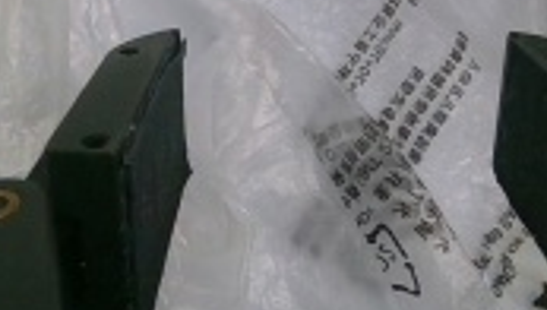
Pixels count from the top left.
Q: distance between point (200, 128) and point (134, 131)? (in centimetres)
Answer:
6.1 cm.
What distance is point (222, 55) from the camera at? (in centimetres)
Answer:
14.4 cm.
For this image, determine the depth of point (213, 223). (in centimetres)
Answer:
13.3 cm.
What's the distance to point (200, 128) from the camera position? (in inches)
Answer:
5.5 in.
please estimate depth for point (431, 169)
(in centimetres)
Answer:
16.1 cm.
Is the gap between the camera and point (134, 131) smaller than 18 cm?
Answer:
Yes.
